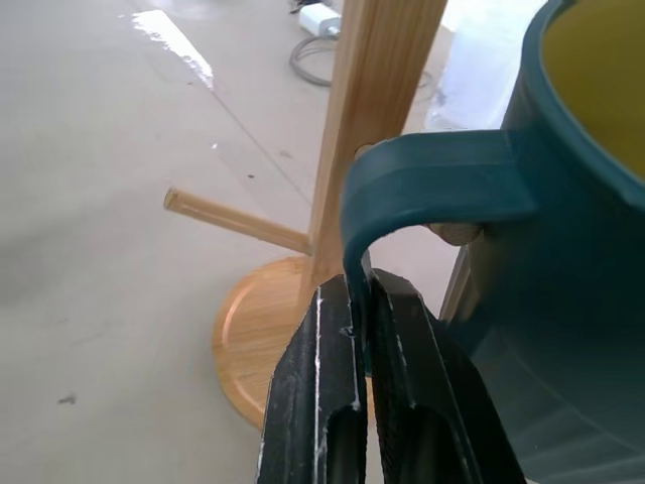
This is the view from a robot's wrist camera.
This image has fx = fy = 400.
<question>Say the depth of point <221, 303>. (in m) Number only.</question>
<answer>0.262</answer>
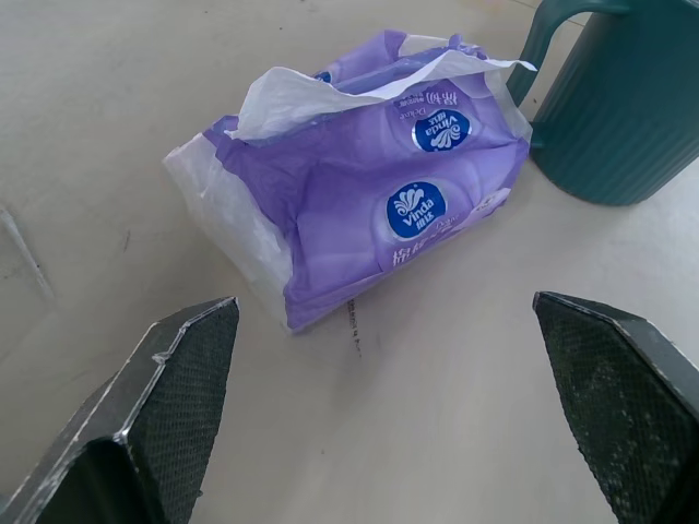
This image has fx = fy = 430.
<question>Say the depth of point <303, 222>. (in m) Number only.</question>
<answer>0.146</answer>
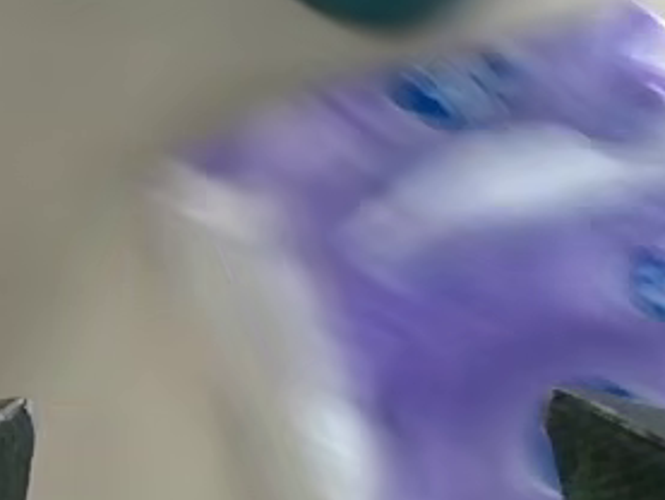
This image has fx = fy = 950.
<question>Say the depth of point <646, 481>. (in m) Number only.</question>
<answer>0.083</answer>
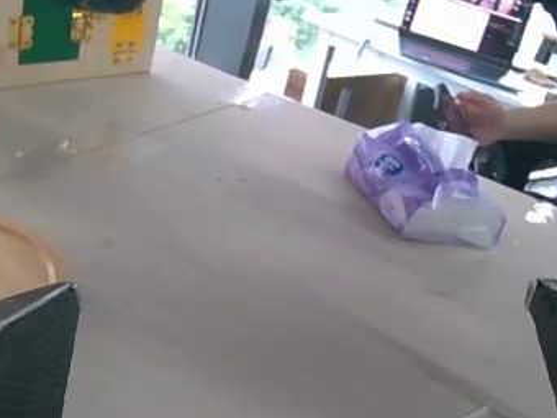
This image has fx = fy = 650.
<question>Say the depth of point <218, 130>. (in m) Number only.</question>
<answer>0.598</answer>
